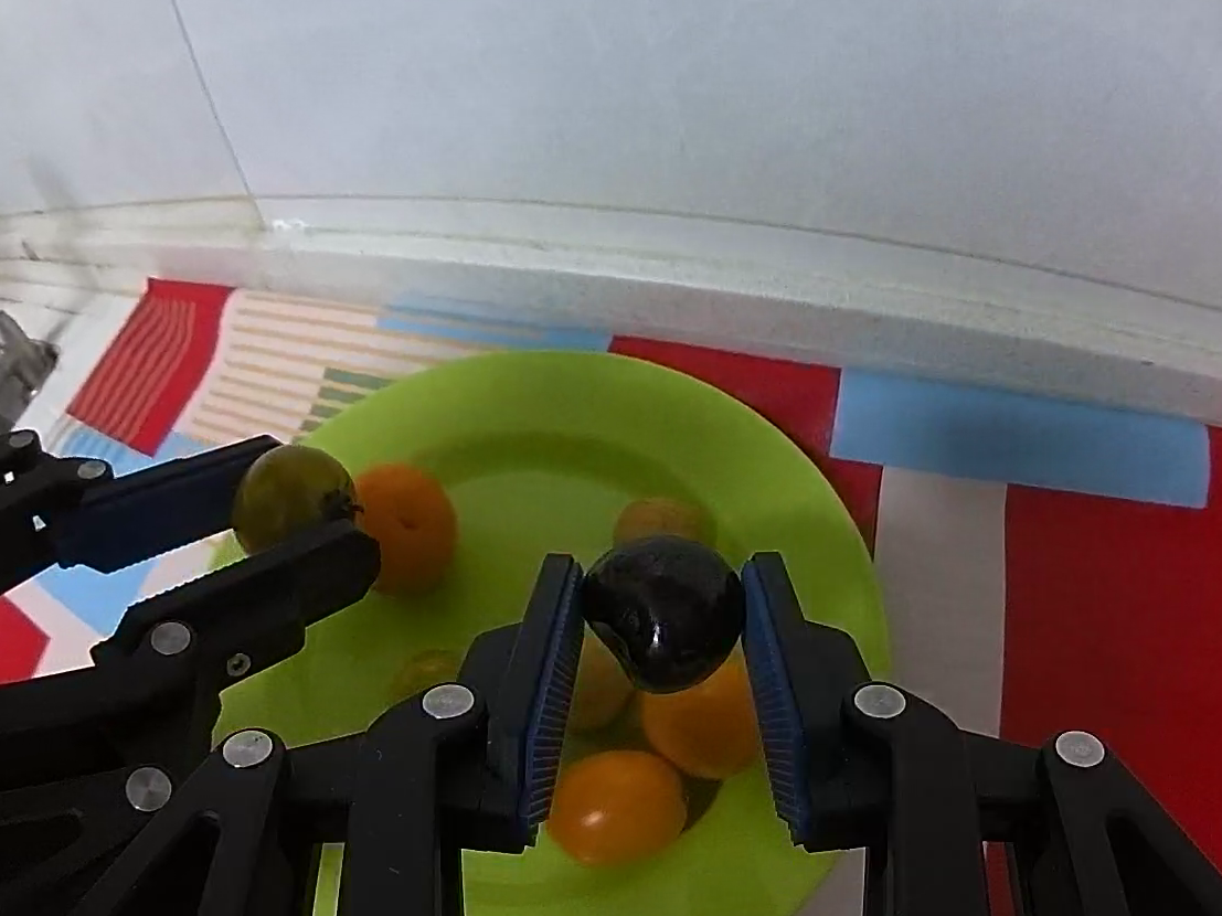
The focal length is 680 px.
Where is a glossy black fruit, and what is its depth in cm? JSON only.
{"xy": [666, 605], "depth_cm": 10.8}
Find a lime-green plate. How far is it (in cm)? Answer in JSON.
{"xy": [538, 446], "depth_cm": 23.2}
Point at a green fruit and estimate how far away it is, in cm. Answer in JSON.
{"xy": [293, 490], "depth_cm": 13.3}
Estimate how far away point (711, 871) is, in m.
0.138
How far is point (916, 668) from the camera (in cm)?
18.2
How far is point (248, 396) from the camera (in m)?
0.268
